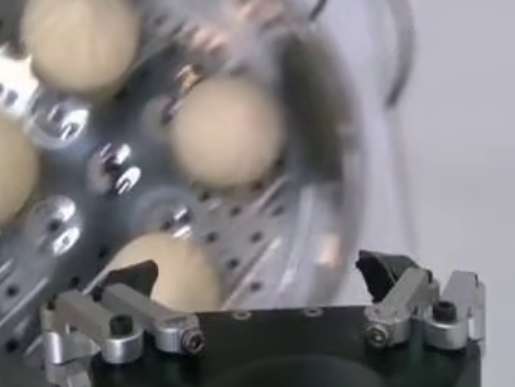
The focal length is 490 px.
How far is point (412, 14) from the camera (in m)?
0.608
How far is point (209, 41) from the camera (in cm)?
36.8
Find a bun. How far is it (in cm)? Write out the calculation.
Pixel: (229, 129)
Opposite edges: (180, 104), (273, 164)
Size in pixels = √((273 − 180)² + (164 − 104)²) = 111 px
Actual size ≈ 7.1 cm
Depth = focal length × actual size ÷ size in pixels = 490 × 7.1 ÷ 111 = 31.3 cm
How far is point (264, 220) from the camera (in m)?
0.348
